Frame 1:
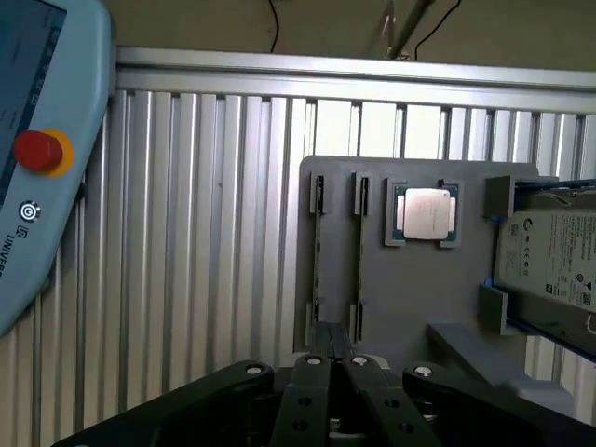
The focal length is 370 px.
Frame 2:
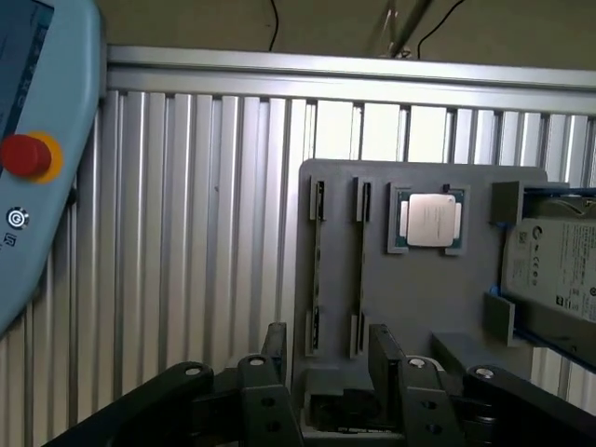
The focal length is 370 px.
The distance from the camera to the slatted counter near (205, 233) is 31.5 centimetres.
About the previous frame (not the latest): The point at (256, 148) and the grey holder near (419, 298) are 19.5 centimetres apart.
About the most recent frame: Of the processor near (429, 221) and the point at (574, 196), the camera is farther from the processor near (429, 221).
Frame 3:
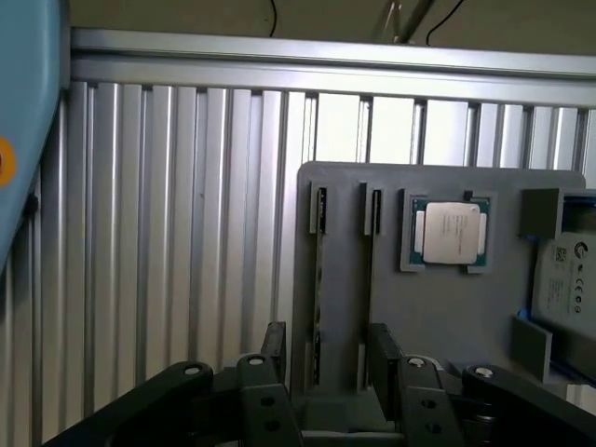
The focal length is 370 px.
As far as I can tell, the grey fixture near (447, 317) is 26.7 centimetres from the camera.
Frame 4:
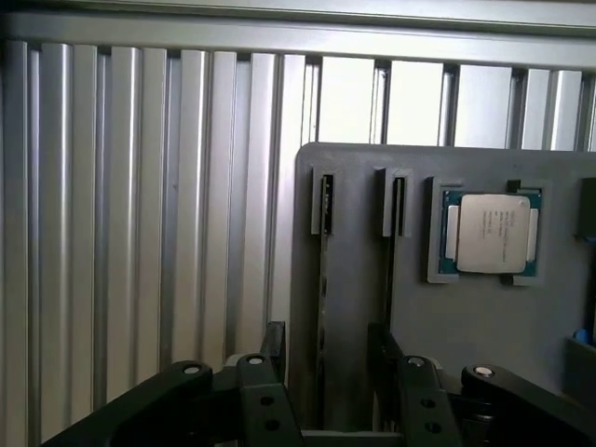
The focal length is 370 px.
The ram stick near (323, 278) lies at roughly 19.9 centimetres from the camera.
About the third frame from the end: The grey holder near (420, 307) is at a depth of 31.1 centimetres.
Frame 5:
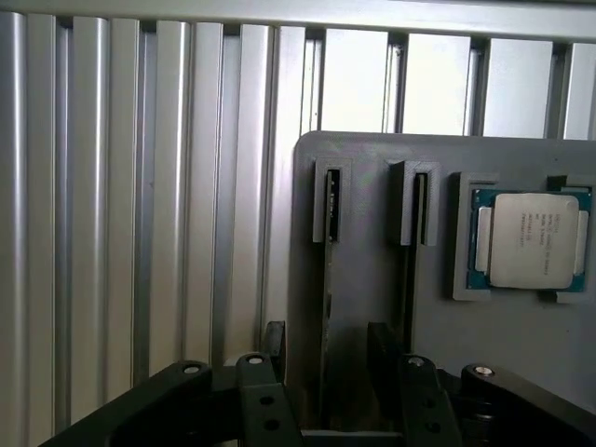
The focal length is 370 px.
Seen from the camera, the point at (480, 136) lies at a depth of 17.1 centimetres.
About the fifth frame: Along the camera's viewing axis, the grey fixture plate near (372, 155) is 17.1 centimetres out.
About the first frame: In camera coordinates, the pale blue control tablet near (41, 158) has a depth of 26.2 centimetres.
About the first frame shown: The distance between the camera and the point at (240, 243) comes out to 32.7 centimetres.
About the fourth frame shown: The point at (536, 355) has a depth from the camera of 21.2 centimetres.
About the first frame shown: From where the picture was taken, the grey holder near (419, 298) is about 32.1 centimetres away.
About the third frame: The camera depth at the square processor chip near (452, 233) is 25.0 centimetres.
